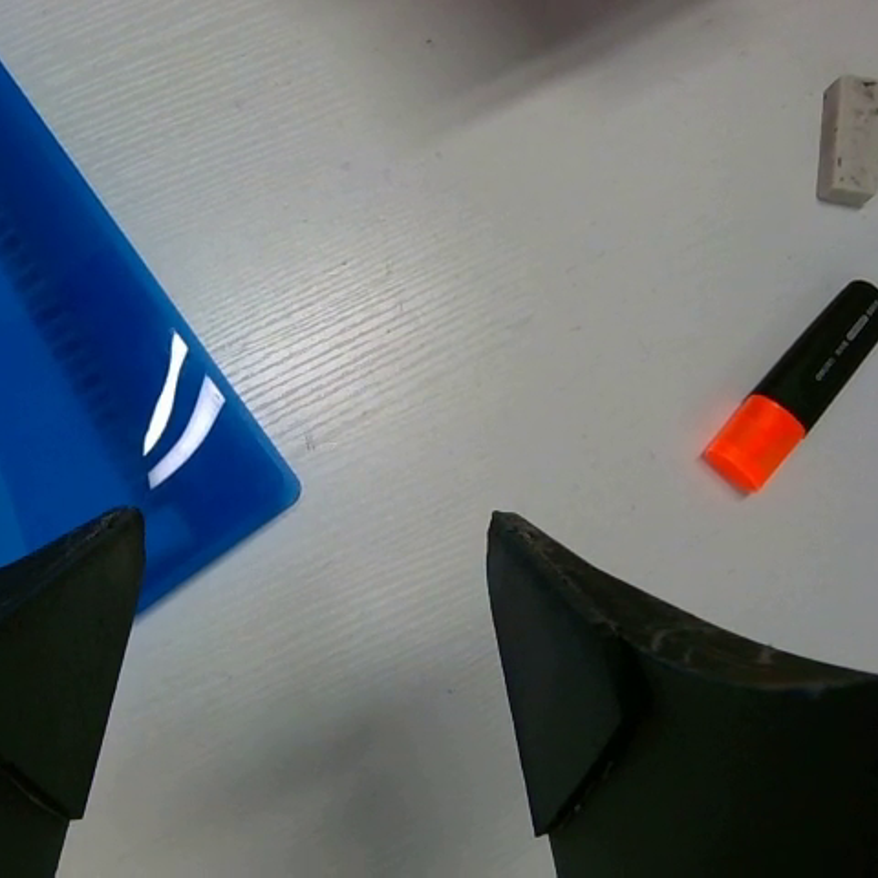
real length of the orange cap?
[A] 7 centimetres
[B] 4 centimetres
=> B
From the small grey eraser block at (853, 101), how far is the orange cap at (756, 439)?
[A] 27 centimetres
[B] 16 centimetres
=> B
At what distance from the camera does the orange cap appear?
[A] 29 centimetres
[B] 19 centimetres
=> A
